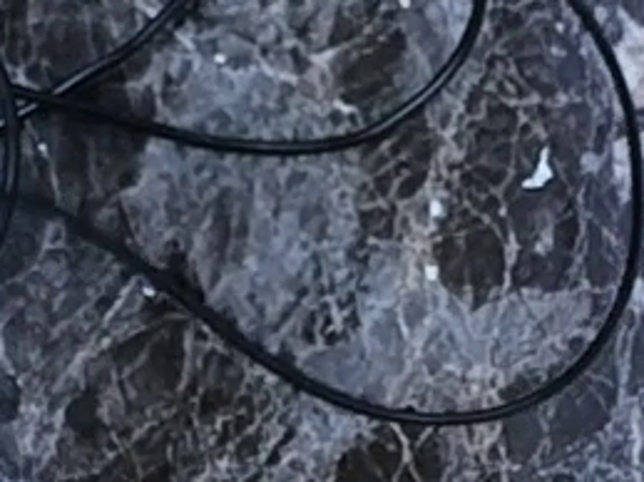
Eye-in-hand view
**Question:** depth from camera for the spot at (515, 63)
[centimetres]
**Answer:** Looks like 11.8 cm.

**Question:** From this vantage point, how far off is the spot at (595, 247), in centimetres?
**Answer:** Its depth is about 12.2 cm.

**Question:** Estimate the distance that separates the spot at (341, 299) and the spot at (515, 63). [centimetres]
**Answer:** Straight line: 4.1 cm.

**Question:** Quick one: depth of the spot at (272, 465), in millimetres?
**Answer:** Depth: 114 mm.

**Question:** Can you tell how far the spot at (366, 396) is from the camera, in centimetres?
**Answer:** Around 11.6 cm.

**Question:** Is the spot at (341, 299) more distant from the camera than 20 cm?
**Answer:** Nope

